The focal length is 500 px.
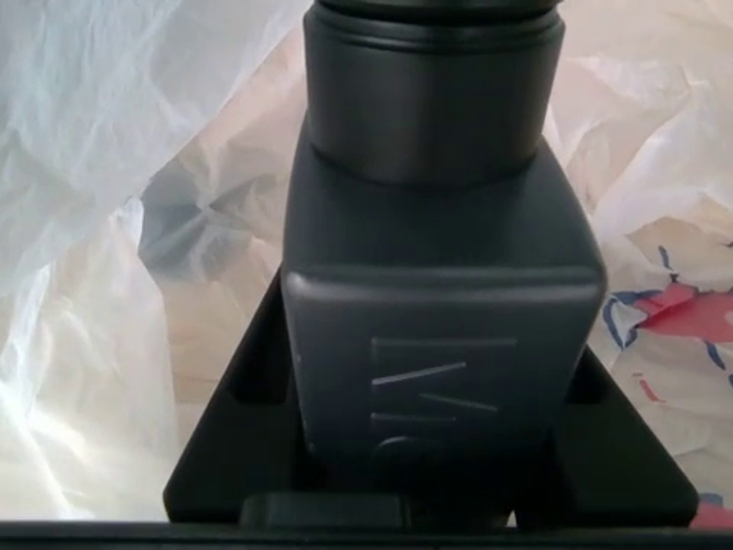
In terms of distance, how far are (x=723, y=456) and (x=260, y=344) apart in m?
0.173

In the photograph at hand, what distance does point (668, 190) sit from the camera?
0.196 meters

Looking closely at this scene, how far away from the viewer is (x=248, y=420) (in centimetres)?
7.6

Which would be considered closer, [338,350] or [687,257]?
[338,350]

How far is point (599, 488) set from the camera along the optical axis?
0.067 m

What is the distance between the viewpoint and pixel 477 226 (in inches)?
2.38

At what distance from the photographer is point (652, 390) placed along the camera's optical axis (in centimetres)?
19.3

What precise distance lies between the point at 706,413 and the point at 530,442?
0.498ft

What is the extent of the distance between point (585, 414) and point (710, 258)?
6.00 inches

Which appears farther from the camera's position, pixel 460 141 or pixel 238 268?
pixel 238 268

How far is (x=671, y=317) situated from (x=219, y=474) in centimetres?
19.6

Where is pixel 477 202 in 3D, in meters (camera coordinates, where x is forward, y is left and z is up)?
(0.064, -0.014, 0.009)

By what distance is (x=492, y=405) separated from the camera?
0.066 metres

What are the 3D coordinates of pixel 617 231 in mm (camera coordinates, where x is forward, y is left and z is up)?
(223, -114, 20)

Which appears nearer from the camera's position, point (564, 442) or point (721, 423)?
point (564, 442)

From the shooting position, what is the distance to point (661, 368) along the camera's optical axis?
0.195m

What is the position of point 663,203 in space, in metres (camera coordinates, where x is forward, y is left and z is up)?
(0.201, -0.121, 0.029)

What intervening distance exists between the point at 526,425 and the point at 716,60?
0.153m

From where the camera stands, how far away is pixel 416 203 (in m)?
0.064

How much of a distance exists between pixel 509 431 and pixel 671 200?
17.2cm

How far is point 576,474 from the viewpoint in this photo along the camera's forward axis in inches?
2.69
